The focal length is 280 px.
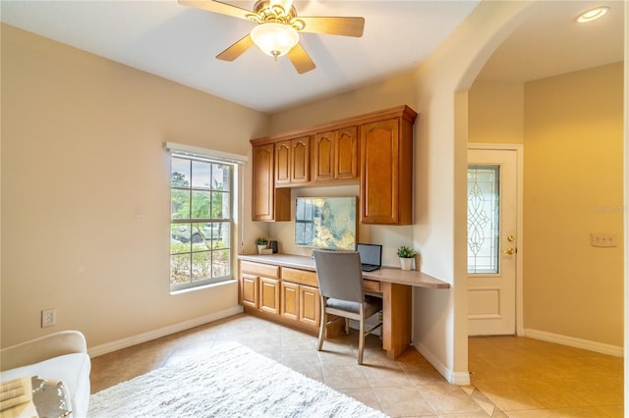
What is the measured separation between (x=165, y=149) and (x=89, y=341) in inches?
76.8

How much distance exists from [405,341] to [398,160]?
5.82 ft

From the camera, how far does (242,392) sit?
1.98 metres

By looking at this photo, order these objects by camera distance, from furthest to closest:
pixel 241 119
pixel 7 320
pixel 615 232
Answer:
pixel 241 119, pixel 615 232, pixel 7 320

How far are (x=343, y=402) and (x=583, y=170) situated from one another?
10.2 feet

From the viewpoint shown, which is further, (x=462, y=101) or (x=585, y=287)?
(x=585, y=287)

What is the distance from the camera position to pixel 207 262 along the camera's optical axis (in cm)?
347

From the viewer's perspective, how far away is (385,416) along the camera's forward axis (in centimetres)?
176

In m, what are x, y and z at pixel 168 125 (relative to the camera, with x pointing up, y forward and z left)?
(0.92, 3.02, 1.60)

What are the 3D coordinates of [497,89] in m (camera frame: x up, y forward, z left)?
(1.29, 2.98, -1.98)

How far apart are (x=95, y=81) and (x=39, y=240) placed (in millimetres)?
1469

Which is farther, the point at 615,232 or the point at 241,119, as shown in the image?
the point at 241,119

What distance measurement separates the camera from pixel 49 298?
90.4 inches

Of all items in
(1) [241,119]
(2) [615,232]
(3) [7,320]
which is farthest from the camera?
(1) [241,119]

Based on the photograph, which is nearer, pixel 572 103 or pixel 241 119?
pixel 572 103

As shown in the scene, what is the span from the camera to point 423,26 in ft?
6.93

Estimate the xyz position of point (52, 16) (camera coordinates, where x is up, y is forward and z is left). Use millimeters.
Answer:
(1424, 2035, 1931)

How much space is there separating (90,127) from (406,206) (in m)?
3.01

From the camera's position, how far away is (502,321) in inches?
118

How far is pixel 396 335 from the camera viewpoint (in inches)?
99.8

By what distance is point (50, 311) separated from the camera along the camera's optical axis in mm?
2297

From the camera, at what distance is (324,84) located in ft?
10.3

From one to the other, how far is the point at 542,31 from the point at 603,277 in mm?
2328
